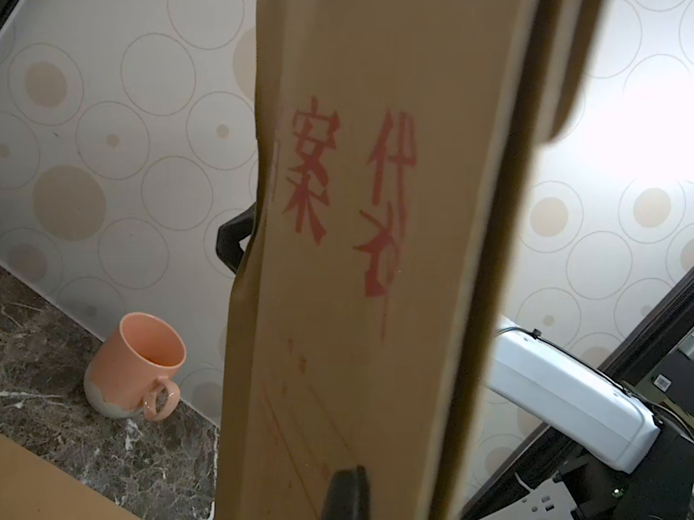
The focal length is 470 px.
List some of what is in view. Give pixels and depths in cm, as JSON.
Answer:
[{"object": "pink mug", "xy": [136, 367], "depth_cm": 56.6}]

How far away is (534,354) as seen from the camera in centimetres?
37.9

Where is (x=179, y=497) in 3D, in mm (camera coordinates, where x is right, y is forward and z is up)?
(-196, 583, -261)

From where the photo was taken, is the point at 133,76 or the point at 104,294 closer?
the point at 133,76

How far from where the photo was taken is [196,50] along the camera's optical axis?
0.651 m

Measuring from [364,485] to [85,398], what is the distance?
0.616 metres

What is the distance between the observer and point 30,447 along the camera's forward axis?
50.7 centimetres

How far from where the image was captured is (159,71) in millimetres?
659

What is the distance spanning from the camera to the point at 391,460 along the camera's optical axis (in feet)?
0.248

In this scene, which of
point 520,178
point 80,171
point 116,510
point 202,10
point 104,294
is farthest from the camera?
point 104,294

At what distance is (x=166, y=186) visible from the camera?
70.0 centimetres

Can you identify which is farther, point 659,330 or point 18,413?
point 659,330

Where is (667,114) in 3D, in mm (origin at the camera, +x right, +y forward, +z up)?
(478, 667, 203)

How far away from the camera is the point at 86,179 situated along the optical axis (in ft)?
2.294

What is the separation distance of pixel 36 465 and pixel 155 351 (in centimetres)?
16.9

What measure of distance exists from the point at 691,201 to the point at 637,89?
0.188 m

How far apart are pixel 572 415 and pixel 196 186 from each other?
22.00 inches

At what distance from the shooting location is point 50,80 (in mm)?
664
